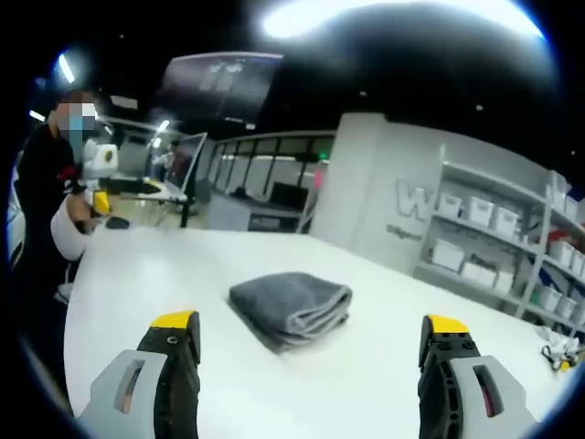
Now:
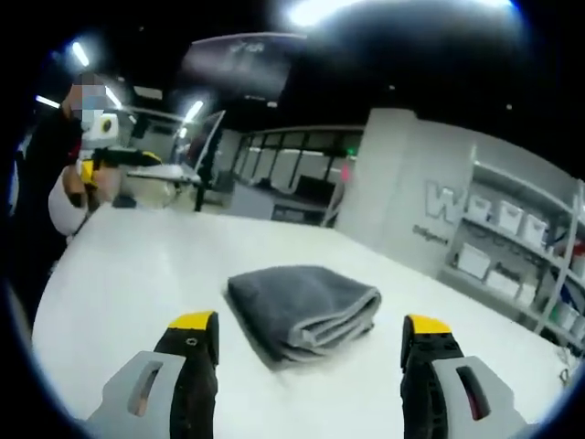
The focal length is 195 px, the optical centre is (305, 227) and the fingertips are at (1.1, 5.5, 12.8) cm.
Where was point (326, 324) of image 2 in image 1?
[311, 315]
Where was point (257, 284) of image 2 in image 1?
[255, 289]
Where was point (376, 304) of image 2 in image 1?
[348, 298]
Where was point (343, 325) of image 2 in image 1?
[323, 315]
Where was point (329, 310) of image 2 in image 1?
[312, 305]
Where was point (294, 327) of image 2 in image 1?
[287, 318]
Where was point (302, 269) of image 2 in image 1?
[287, 275]
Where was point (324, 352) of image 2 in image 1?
[312, 336]
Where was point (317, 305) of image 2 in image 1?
[302, 301]
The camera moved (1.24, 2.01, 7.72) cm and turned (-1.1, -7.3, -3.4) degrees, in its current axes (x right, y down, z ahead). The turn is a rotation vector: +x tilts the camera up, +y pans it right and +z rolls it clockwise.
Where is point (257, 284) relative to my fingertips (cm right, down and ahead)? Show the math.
Match in image 1: (255, 289)
Lens distortion: too large to triangulate
Depth ≈ 25.5 cm
Right of the camera ≈ -6.6 cm
Down from the camera ≈ 7.9 cm
From the fingertips = (right, down, depth) - fingertips = (-6.6, 7.9, 25.5) - (1.1, 5.5, 12.8) = (-7.7, 2.4, 12.7) cm
Is that point where the fingertips would close? no
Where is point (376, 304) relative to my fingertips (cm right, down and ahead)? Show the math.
Match in image 1: (348, 298)
Lens distortion: small
Corrected for the turn = (348, 298) rotated by (1.1, 7.3, 3.4) degrees = (370, 299)
Shift in x = 370 - 376 = -6 px, too small to triangulate
Depth ≈ 27.4 cm
Right of the camera ≈ 11.1 cm
Down from the camera ≈ 12.0 cm
From the fingertips = (right, down, depth) - fingertips = (11.1, 12.0, 27.4) - (1.1, 5.5, 12.8) = (10.0, 6.5, 14.6) cm
Is that point where the fingertips would close? no
